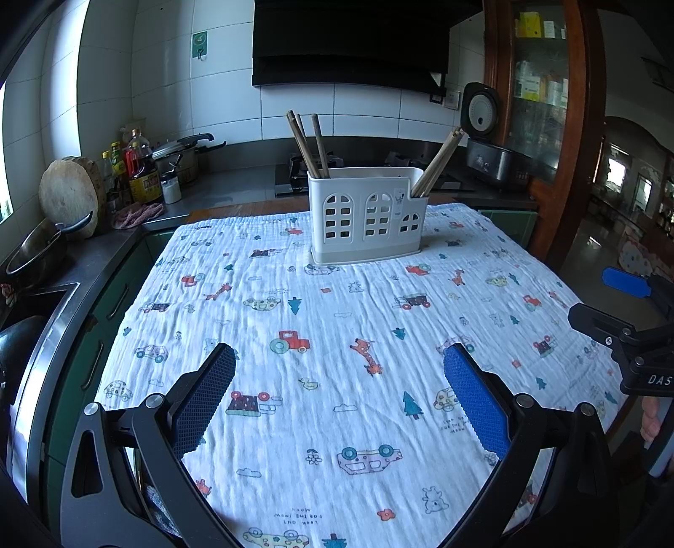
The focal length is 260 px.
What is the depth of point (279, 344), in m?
0.29
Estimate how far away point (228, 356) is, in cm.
9.7
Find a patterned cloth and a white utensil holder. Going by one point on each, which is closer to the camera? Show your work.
Patterned cloth: pixel (340, 434), depth ≈ 20.3 cm
White utensil holder: pixel (366, 217), depth ≈ 38.9 cm
Compare the depths: 20.3 < 38.9
Closer: patterned cloth
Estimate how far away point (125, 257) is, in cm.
54.4
